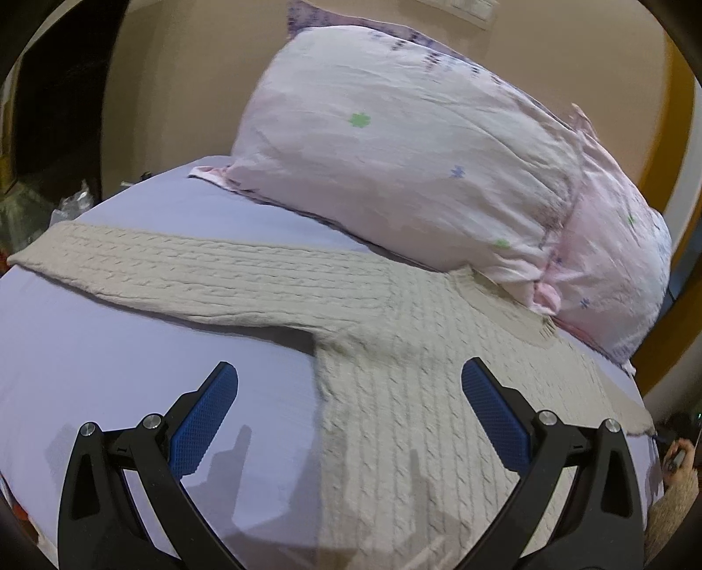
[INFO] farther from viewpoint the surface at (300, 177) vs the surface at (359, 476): surface at (300, 177)
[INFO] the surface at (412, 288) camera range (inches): 11.0
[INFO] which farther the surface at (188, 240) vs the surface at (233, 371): surface at (188, 240)
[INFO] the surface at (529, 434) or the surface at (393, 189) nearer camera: surface at (529, 434)
